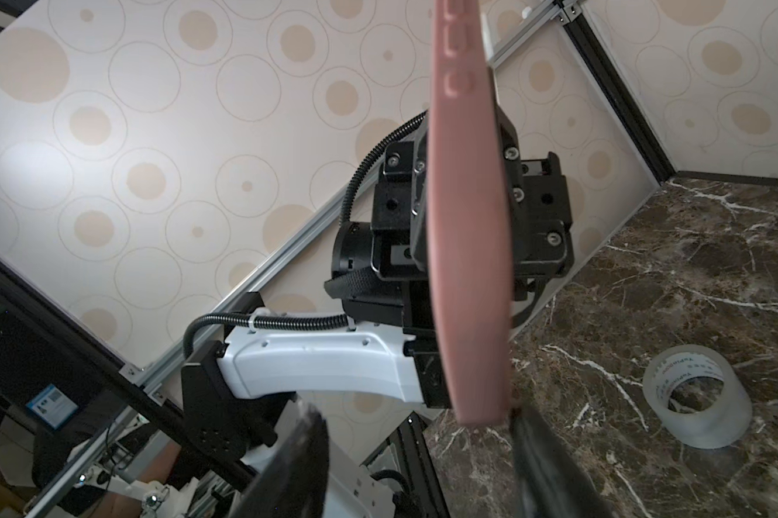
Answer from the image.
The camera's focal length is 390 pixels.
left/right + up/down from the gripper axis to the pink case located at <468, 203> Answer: right by 0.7 centimetres, up by 6.4 centimetres
